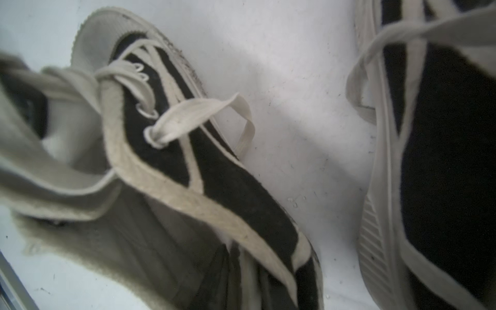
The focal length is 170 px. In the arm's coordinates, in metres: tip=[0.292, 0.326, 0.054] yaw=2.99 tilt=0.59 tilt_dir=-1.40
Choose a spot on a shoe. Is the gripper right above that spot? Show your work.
Shoe: at (426, 62)
Going straight down, the gripper lands at: (242, 253)
Error right in the picture ≈ 0.077 m
Error up in the picture ≈ 0.081 m
Picture right, in the arm's axes = (cos(yaw), sin(yaw)) = (cos(2.99), sin(2.99)) = (-0.989, 0.151)
Picture up, in the arm's axes = (-sin(yaw), cos(yaw)) = (-0.151, -0.989)
Move = error right × picture right + error up × picture up = 0.077 × (-0.989, 0.151) + 0.081 × (-0.151, -0.989) = (-0.088, -0.068) m
Target = tip + move = (0.292, 0.326) + (-0.088, -0.068) = (0.204, 0.258) m
Distance to move = √((-0.088)² + (-0.068)²) = 0.111 m
Lined up (within 0.02 m)? 0.111 ≥ 0.02, so no
